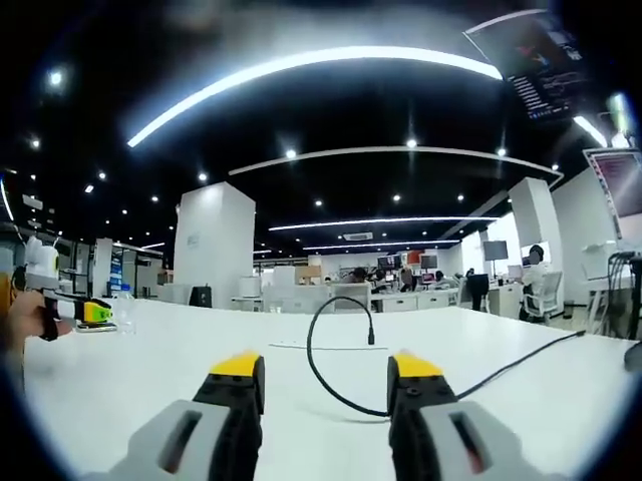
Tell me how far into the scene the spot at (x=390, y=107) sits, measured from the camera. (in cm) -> about 196.9 cm
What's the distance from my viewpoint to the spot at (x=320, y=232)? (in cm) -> about 515.3 cm
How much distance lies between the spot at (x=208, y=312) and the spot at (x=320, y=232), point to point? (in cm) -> about 425.8 cm
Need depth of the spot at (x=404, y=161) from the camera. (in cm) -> about 309.4 cm
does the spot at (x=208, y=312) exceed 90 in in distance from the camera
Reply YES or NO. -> NO
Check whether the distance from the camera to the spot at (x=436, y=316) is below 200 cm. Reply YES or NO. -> YES
